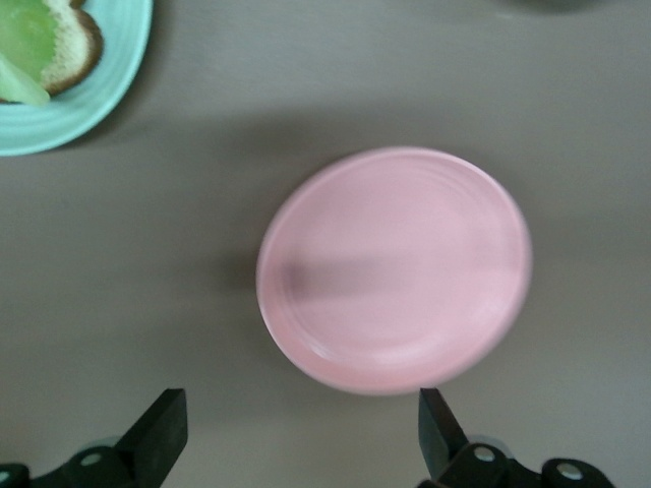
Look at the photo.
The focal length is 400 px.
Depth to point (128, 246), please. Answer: About 27.9cm
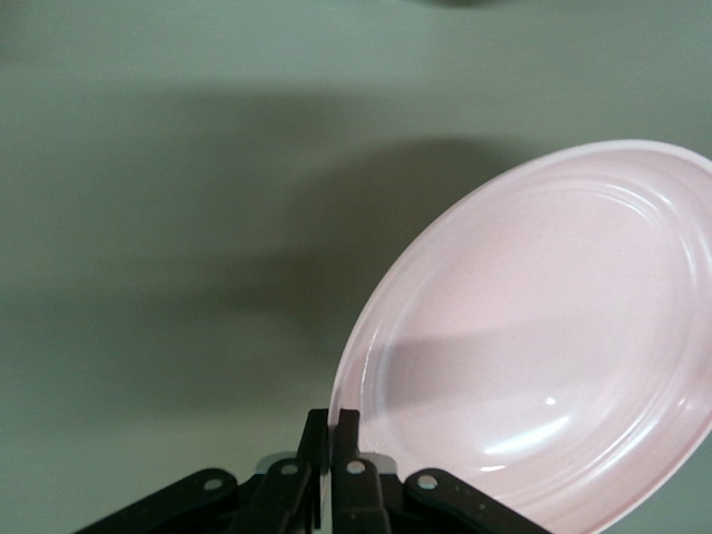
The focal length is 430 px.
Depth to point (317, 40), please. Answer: About 23.5cm
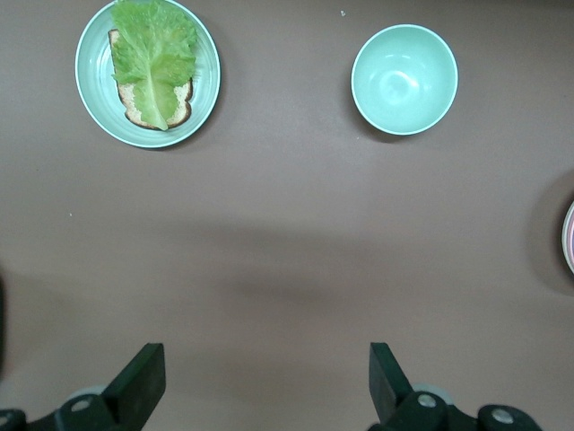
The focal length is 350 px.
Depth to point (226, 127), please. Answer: About 50.0cm
